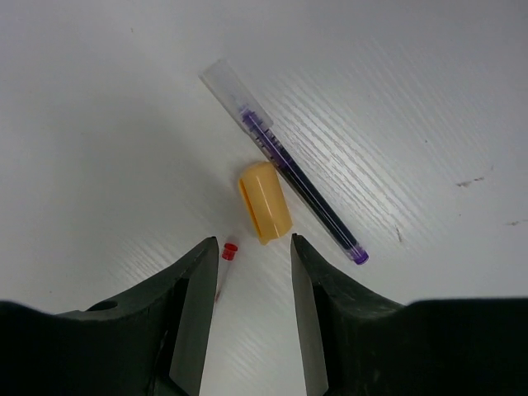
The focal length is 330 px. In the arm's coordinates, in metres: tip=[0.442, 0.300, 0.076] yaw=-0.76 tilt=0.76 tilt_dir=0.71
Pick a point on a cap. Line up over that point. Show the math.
Cap: at (262, 195)
Going straight down, the gripper lands at: (251, 230)
Offset right in the picture ≈ 0.006 m
Offset up in the picture ≈ 0.018 m
Picture right, in the arm's axes = (cos(yaw), sin(yaw)) = (cos(-0.76), sin(-0.76)) = (0.725, -0.689)
Picture up, in the arm's axes = (-sin(yaw), cos(yaw)) = (0.689, 0.725)
Move = offset right × picture right + offset up × picture up = 0.006 × (0.725, -0.689) + 0.018 × (0.689, 0.725) = (0.017, 0.009) m
New position = tip + move = (0.442, 0.300) + (0.017, 0.009) = (0.459, 0.309) m
Length of the move = √(0.017² + 0.009²) = 0.019 m
Lined up already (within 0.02 m)? 0.019 < 0.02, so yes
